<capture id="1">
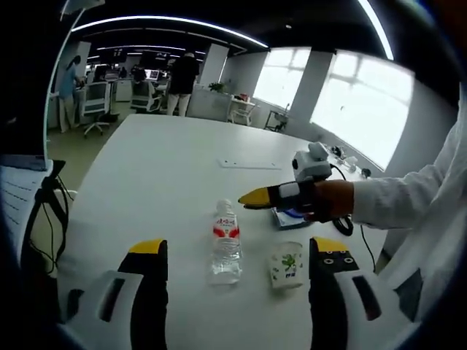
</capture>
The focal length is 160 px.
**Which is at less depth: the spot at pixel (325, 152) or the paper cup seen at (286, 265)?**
The paper cup seen at (286, 265).

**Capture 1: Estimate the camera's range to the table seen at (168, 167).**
About 433 millimetres.

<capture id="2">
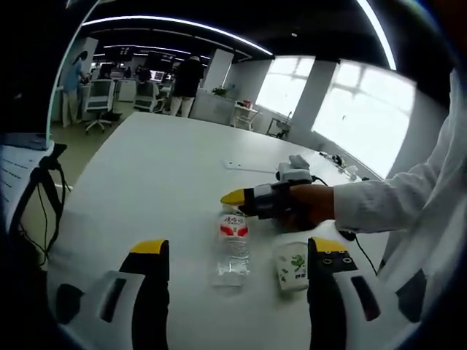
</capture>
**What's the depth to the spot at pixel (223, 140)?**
About 775 millimetres.

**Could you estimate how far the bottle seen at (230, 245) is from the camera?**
About 219 millimetres.

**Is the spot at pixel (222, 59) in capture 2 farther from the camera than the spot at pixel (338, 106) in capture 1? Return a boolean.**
True

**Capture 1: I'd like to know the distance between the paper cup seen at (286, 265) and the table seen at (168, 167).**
About 404 millimetres.

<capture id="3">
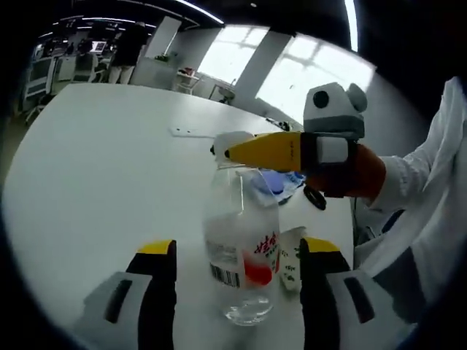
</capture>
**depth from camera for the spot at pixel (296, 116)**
About 2414 millimetres.

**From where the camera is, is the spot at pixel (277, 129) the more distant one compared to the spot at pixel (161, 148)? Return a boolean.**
True

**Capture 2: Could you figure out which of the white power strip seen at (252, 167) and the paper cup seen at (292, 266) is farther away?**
The white power strip.

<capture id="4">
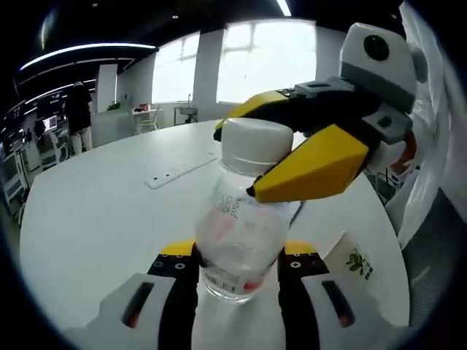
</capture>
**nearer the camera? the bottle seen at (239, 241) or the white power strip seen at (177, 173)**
The bottle.

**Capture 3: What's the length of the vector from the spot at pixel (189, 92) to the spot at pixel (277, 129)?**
About 1823 millimetres.

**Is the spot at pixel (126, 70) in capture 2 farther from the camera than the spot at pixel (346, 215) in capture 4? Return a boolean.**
True

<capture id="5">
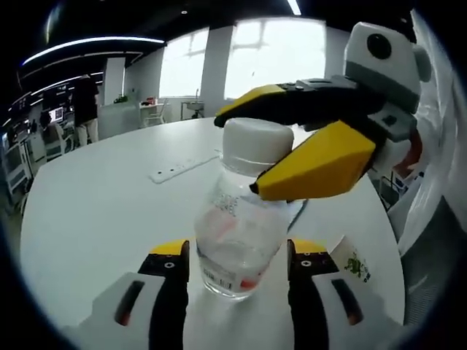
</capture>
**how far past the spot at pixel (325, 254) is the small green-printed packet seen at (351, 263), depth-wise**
About 39 millimetres.

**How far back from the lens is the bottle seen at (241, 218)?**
About 69 millimetres.

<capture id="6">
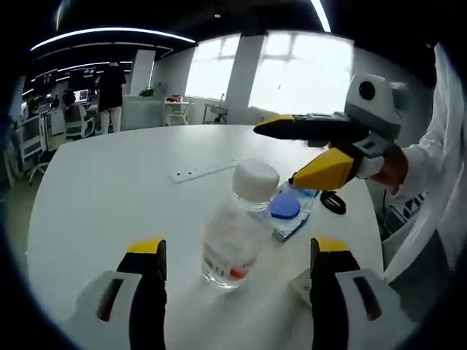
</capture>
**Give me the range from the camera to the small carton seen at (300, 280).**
About 159 millimetres.

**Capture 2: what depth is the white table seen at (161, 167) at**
About 393 millimetres.

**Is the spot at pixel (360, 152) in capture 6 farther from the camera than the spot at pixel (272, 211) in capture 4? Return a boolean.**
True

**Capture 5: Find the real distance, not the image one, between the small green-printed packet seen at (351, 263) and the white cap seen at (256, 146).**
About 177 millimetres.

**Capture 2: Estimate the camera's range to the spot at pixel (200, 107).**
About 1513 millimetres.

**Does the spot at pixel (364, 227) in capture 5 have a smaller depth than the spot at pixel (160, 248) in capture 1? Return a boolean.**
False

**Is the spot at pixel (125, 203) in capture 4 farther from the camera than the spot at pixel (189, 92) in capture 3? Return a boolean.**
False

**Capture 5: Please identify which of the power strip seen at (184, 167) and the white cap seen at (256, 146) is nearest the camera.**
The white cap.

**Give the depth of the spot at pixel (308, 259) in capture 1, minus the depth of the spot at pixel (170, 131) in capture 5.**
-433 millimetres.

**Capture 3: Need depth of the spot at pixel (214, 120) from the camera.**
About 649 millimetres.

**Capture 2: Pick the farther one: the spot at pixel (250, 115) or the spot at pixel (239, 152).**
The spot at pixel (250, 115).

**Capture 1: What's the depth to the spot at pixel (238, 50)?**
About 4635 millimetres.

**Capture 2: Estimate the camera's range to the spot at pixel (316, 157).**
About 1362 millimetres.

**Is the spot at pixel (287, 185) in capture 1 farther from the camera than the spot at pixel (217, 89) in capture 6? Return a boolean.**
False

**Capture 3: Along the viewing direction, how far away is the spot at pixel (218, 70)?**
About 3300 millimetres.

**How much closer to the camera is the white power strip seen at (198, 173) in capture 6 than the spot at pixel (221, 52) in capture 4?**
1862 millimetres.

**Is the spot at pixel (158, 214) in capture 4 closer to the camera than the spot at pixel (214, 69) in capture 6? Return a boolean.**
True

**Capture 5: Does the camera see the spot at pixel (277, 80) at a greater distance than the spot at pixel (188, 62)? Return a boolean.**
False

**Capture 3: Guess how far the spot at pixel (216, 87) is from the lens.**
About 2909 millimetres.

